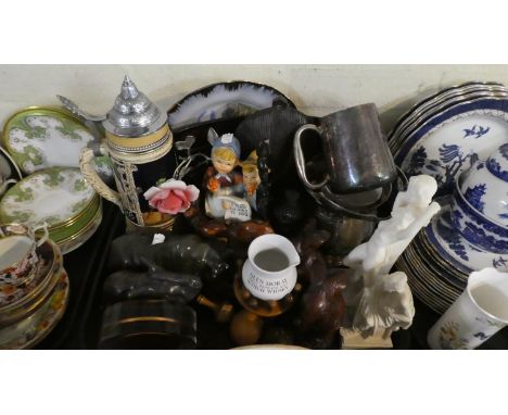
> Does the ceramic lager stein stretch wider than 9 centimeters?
Yes.
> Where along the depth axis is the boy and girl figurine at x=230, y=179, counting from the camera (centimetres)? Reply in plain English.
In this image, the depth of the boy and girl figurine at x=230, y=179 is roughly 97.0 centimeters.
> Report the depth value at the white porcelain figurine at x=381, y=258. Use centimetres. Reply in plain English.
The white porcelain figurine at x=381, y=258 has a depth from the camera of 88.1 centimeters.
